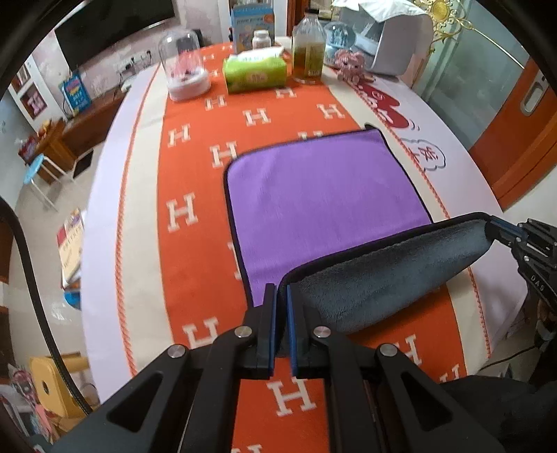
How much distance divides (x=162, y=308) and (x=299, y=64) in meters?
0.54

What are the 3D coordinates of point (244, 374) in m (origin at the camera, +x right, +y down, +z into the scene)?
(-0.012, 0.048, 0.064)

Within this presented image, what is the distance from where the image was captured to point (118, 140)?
356 millimetres

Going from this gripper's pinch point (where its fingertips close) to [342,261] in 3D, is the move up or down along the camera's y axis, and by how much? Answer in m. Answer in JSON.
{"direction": "up", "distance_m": 0.018}

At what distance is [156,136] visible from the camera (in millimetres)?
350

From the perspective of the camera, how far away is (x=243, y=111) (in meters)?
0.37

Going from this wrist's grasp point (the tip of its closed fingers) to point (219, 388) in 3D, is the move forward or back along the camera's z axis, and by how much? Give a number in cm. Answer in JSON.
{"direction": "back", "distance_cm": 8.3}

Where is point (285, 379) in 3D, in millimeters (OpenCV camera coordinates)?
(9, 163, 204)

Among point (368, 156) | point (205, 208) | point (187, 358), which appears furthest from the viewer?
point (368, 156)

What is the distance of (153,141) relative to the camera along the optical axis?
34.5cm

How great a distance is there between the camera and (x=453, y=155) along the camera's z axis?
0.36m

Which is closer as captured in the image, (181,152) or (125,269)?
(125,269)

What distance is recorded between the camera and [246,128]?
349mm

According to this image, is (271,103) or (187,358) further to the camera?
(271,103)

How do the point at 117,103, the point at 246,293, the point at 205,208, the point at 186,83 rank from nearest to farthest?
1. the point at 246,293
2. the point at 205,208
3. the point at 186,83
4. the point at 117,103

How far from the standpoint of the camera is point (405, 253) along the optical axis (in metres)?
0.15

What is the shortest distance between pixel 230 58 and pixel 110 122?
1822 mm

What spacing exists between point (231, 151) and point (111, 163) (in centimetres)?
27.0

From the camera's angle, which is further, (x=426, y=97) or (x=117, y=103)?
(x=117, y=103)

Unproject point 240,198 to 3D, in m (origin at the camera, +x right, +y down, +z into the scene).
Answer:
(-0.050, -0.052, 0.286)

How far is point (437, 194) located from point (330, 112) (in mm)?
263

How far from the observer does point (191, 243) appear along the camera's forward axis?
0.27m

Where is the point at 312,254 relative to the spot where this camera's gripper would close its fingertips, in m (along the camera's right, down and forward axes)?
(0.042, -0.012, 0.126)

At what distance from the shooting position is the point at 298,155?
315 millimetres

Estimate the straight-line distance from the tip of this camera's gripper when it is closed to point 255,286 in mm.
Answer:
117

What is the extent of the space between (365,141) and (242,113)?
0.787ft

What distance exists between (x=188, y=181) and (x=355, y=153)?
0.892ft
